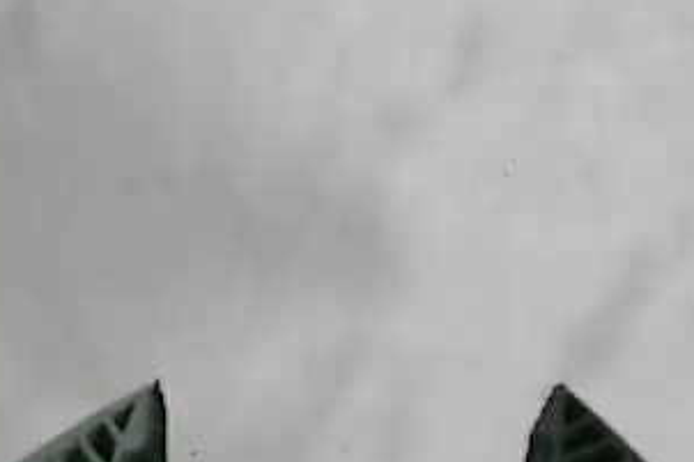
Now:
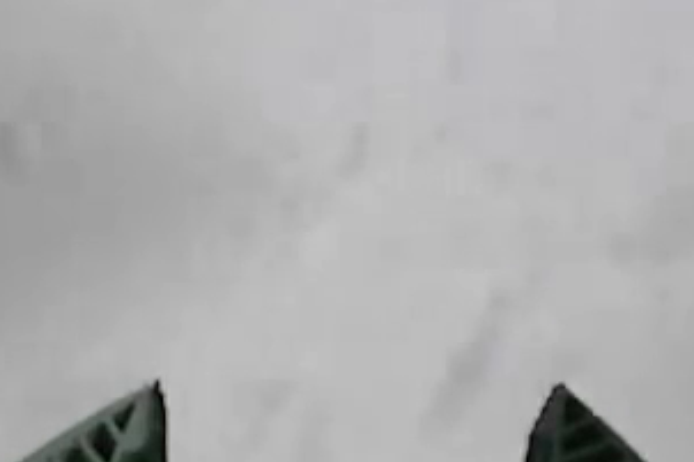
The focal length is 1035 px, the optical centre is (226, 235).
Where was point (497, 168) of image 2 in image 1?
[664, 90]
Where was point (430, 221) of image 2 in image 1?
[571, 152]
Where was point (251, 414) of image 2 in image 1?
[323, 378]
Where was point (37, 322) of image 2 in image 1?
[62, 245]
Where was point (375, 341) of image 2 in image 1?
[486, 298]
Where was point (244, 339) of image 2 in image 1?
[321, 283]
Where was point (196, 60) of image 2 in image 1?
out of view
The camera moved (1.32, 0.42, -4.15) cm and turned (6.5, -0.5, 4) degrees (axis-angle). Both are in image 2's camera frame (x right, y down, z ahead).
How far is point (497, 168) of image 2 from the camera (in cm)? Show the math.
Same point in image 1: (664, 90)
Lens distortion: small
With the camera's turn undone = (664, 90) rotated by (-6.5, 0.5, -4) degrees = (663, 178)
Disparity in x = 663 - 497 = 166 px
Pixels from centre = 663 - 226 = 437 px
Depth = (focal length * move right - pixels from centre * move ahead) / disparity = (1035 * 1.32 - 437 * (-4.15)) / 166 = (1366.2 - (-1813.55)) / 166 = 3179.75 / 166 = 19.2 cm
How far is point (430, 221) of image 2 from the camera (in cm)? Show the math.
Same point in image 1: (571, 152)
Lens distortion: small
With the camera's turn undone = (571, 152) rotated by (-6.5, 0.5, -4) degrees = (577, 245)
Disparity in x = 577 - 430 = 147 px
Pixels from centre = 577 - 226 = 351 px
Depth = (focal length * move right - pixels from centre * move ahead) / disparity = (1035 * 1.32 - 351 * (-4.15)) / 147 = (1366.2 - (-1456.65)) / 147 = 2822.85 / 147 = 19.2 cm
